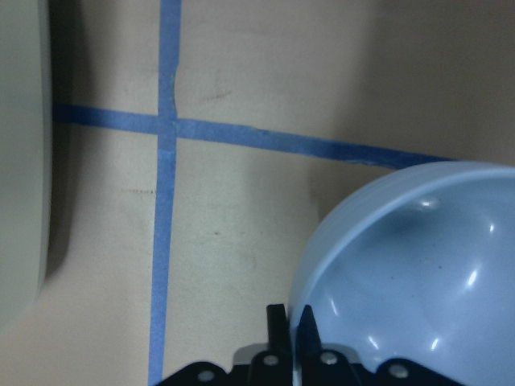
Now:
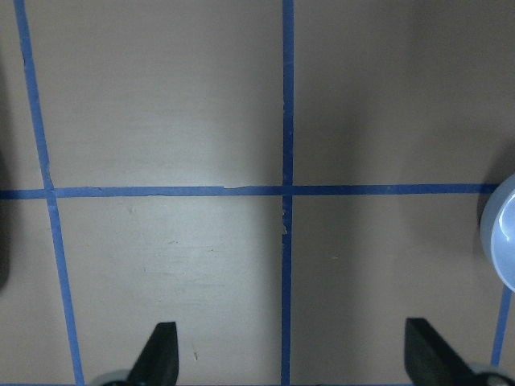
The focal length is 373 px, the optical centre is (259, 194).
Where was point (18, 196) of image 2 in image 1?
[104, 123]
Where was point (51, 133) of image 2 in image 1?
[192, 0]
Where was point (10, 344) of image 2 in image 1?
[53, 359]
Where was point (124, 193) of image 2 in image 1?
[310, 149]
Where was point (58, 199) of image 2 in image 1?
[179, 141]
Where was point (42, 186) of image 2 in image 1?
[152, 111]
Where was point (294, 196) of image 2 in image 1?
out of view
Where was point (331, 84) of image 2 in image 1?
out of view
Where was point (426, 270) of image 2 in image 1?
out of view
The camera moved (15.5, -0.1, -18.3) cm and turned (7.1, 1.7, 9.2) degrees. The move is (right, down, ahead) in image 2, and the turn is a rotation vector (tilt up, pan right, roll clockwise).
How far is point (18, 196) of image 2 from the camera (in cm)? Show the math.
Same point in image 1: (104, 123)
Lens distortion: small
Without the rotation = (104, 123) rotated by (-7.1, -1.7, -9.2) degrees = (87, 196)
Parallax in x = 87 - 18 = 69 px
Pixels from centre = 87 - 259 = -172 px
Depth = (focal length * move right - pixels from centre * move ahead) / parallax = (373 * 15.5 - (-172) * (-18.3)) / 69 = (5781.5 - 3147.6) / 69 = 2633.9 / 69 = 38.2 cm
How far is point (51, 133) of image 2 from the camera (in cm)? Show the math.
Same point in image 1: (192, 0)
Lens distortion: small
Without the rotation = (192, 0) rotated by (-7.1, -1.7, -9.2) degrees = (159, 67)
Parallax in x = 159 - 51 = 108 px
Pixels from centre = 159 - 259 = -100 px
Depth = (focal length * move right - pixels from centre * move ahead) / parallax = (373 * 15.5 - (-100) * (-18.3)) / 108 = (5781.5 - 1830) / 108 = 3951.5 / 108 = 36.6 cm
